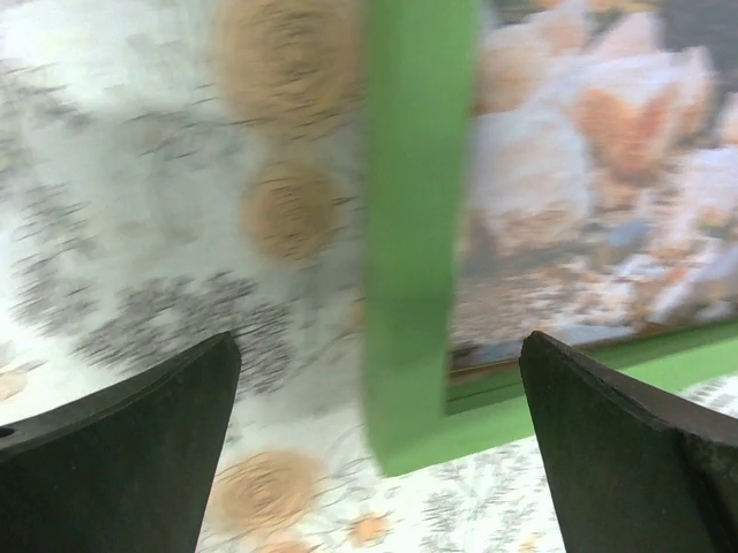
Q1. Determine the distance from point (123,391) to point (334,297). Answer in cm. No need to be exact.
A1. 7 cm

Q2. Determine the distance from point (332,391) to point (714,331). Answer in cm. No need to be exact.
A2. 17 cm

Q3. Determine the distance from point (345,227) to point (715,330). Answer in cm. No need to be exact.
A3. 18 cm

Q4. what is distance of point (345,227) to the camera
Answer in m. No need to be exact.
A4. 0.15 m

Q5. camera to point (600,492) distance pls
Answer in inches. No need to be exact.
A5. 4 in

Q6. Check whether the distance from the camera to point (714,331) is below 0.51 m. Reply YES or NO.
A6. YES

